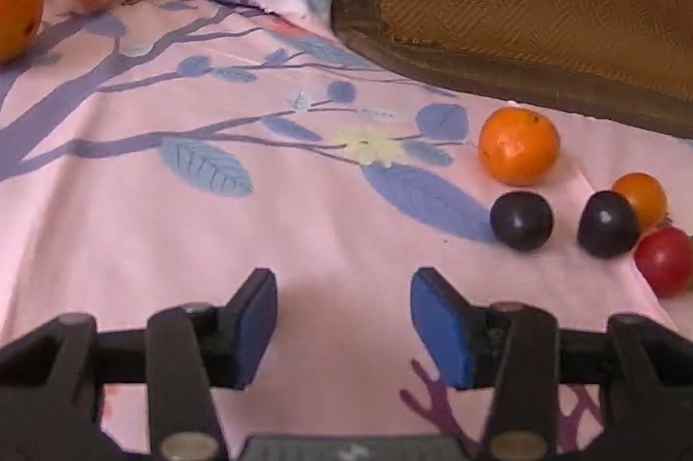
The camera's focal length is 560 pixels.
Grasp planning: width of the orange tomato seen at (519, 142) in cm? Say it as you would aloud.
Answer:
four centimetres
How far do you reckon the pink floral cloth seen at (183, 139) is from the orange tomato seen at (519, 142) in cm? Say it as you would aloud.
Answer:
fifteen centimetres
What's the depth of the pink floral cloth seen at (183, 139) in this frame in cm? Say it as you would aloud.
Answer:
twenty-two centimetres
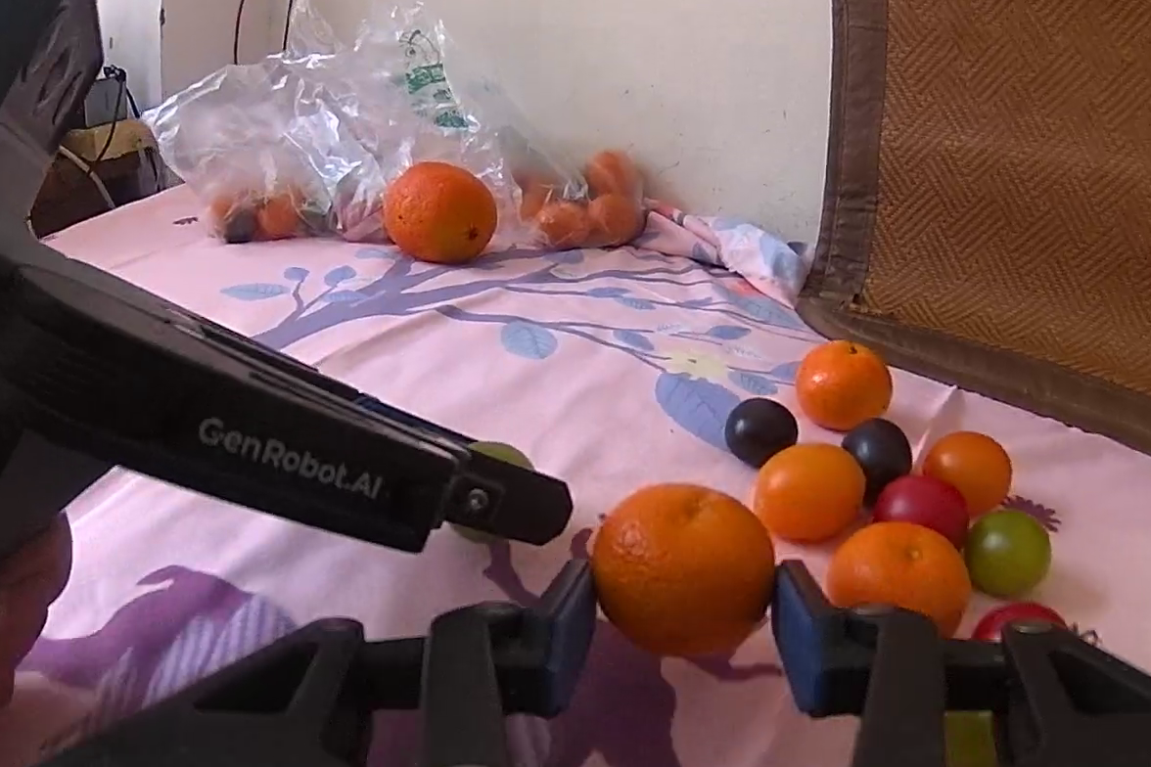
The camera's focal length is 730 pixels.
Grasp planning: width of the orange seen at (683, 561) in cm? Say it as you would aloud.
Answer:
three centimetres
How far do you reckon the orange seen at (683, 561) is from the green tomato seen at (1009, 547) in cm? Say it as you would aloud.
Answer:
twelve centimetres
What's the depth of the green tomato seen at (1009, 547) in this frame in cm? Say it as you would aloud.
Answer:
twenty centimetres
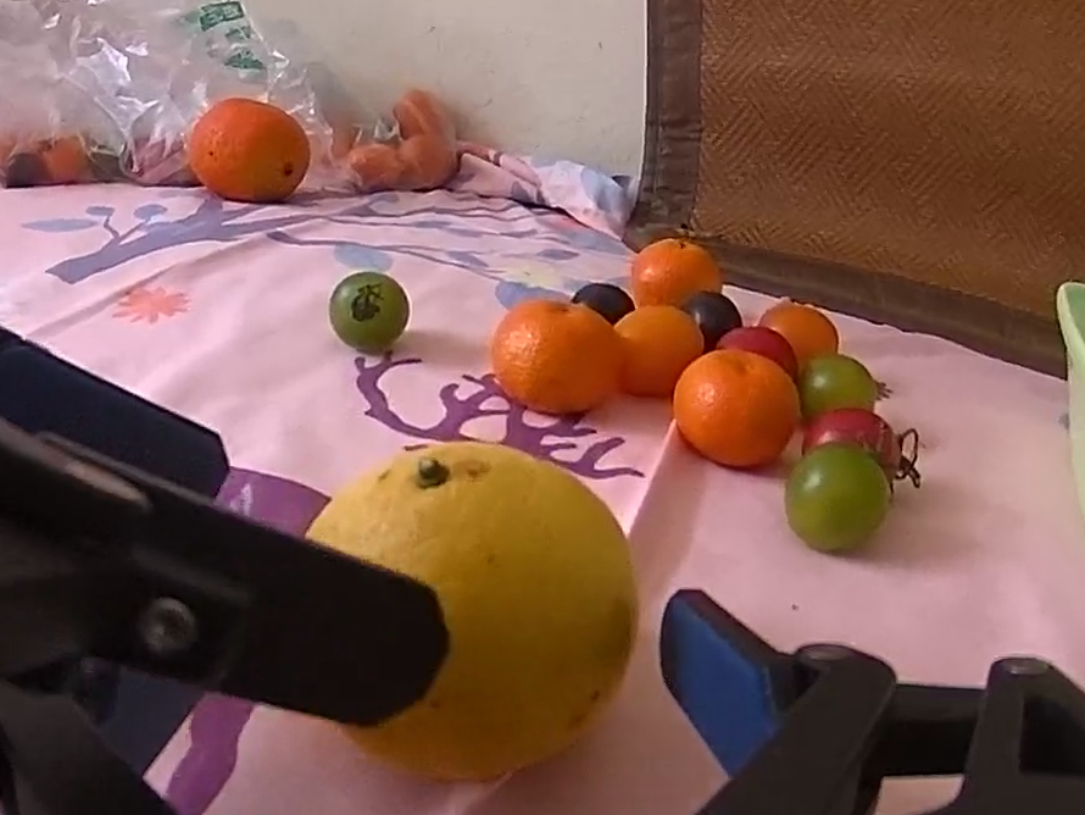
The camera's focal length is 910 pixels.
Grasp planning: width of the green tomato seen at (369, 304) in cm? Say it as you would aloud.
Answer:
three centimetres
How far do you reckon the green tomato seen at (369, 304) is from the large round yellow citrus fruit seen at (526, 563) in cm? Say it as you would aloud.
Answer:
nineteen centimetres
What's the depth of the large round yellow citrus fruit seen at (526, 563) in this frame in cm? Say it as you would aloud.
Answer:
fourteen centimetres
